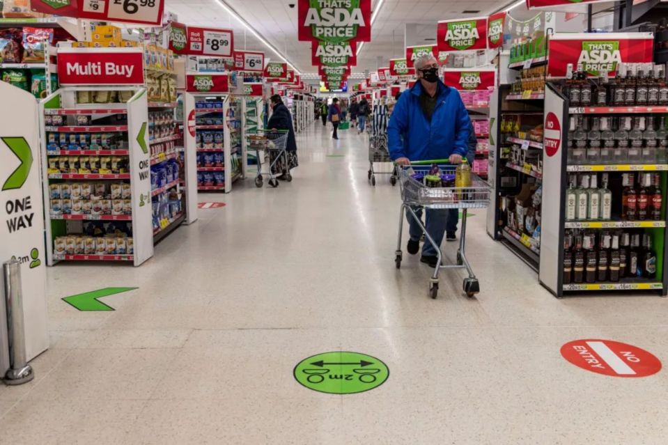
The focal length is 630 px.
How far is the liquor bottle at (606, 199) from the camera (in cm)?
458.6
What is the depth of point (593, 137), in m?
4.574
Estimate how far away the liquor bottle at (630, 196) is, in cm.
459.4
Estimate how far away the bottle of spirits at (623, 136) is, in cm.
457.0
